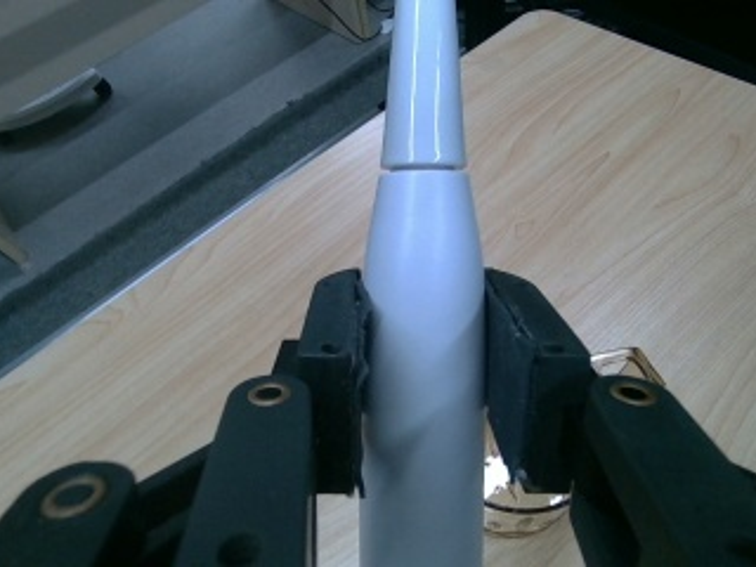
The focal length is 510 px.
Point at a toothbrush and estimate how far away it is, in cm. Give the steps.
Location: (424, 329)
Edges: (365, 283), (483, 283)
Span in pixels = 483 - 365 = 118 px
Physical span ≈ 2.2 cm
Distance = focal length · physical span / span in pixels = 510 · 2.2 / 118 = 9.5 cm
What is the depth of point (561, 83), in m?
0.452
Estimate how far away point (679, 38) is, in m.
1.212
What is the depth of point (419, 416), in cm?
9.1
